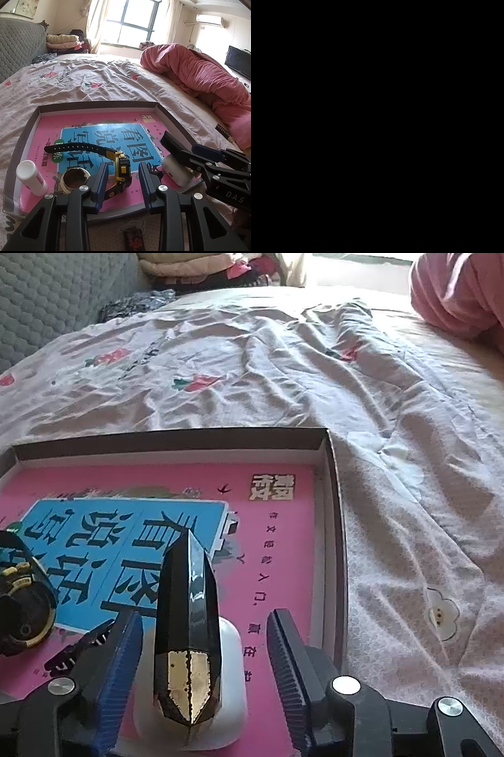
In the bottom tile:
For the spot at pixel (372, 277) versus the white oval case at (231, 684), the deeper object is the spot at pixel (372, 277).
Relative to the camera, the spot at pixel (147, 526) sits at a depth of 224 millimetres.
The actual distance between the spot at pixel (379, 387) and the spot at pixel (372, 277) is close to 2553 millimetres.
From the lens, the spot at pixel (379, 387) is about 401 millimetres away.
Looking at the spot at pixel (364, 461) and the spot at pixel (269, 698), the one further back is the spot at pixel (364, 461).
